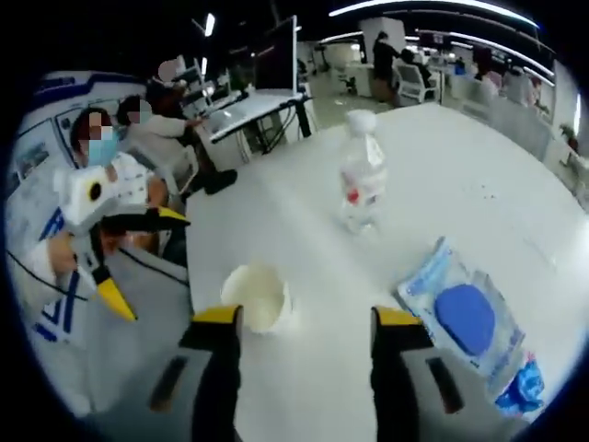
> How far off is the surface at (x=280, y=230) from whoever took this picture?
About 0.328 metres.
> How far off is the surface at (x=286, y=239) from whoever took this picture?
About 0.312 metres.
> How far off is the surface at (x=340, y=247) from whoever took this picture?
About 0.280 metres.
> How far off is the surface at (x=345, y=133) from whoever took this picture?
About 0.535 metres.
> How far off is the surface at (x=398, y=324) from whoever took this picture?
About 0.072 metres.
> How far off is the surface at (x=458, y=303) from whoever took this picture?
About 0.165 metres.
